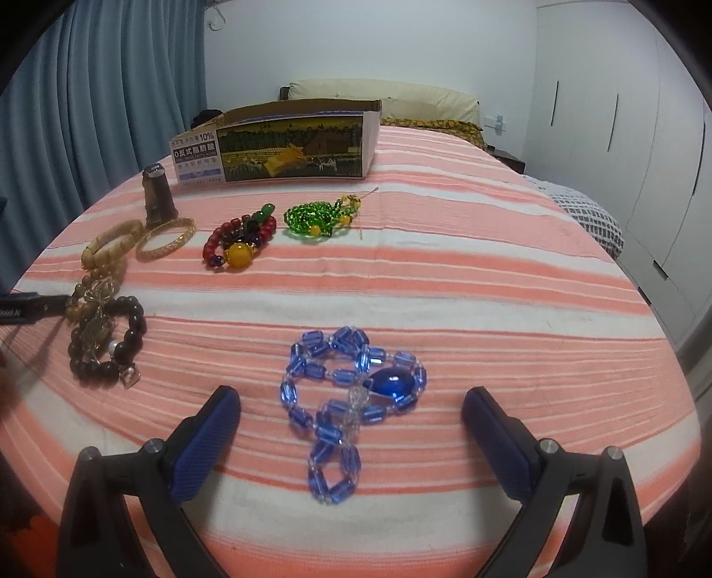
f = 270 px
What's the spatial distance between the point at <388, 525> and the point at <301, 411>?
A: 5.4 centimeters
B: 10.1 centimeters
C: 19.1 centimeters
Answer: A: 5.4 centimeters
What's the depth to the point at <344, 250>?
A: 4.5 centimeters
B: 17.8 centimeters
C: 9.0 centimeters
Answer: B: 17.8 centimeters
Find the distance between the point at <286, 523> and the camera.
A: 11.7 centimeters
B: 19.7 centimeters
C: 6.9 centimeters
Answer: C: 6.9 centimeters
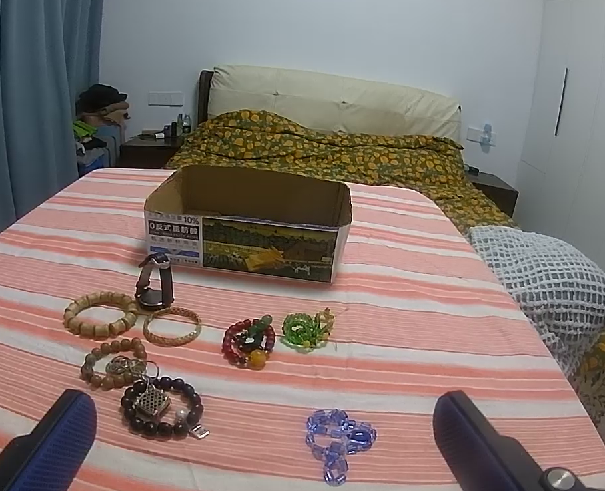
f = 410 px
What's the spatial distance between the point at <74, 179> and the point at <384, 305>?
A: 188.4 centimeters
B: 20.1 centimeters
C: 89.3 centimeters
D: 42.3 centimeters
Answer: A: 188.4 centimeters
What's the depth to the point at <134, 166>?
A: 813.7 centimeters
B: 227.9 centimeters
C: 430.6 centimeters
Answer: B: 227.9 centimeters
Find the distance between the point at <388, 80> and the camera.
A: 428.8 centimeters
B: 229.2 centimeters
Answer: B: 229.2 centimeters
